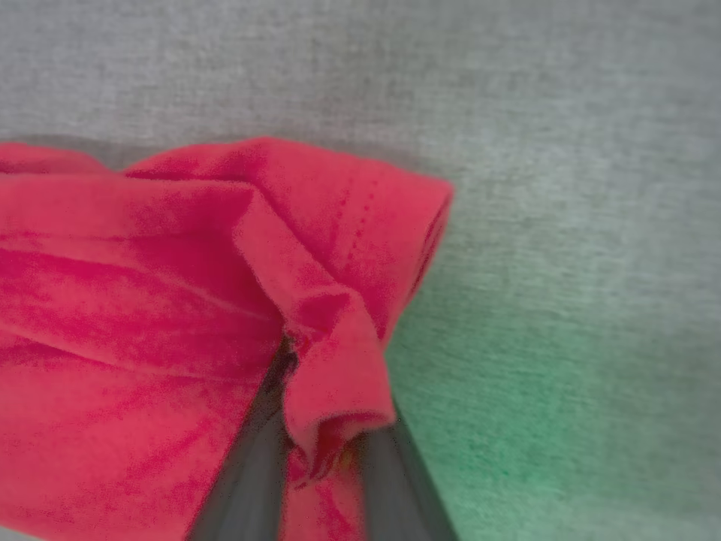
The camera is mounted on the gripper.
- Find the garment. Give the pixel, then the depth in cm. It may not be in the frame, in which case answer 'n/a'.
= (x=61, y=300), 9 cm
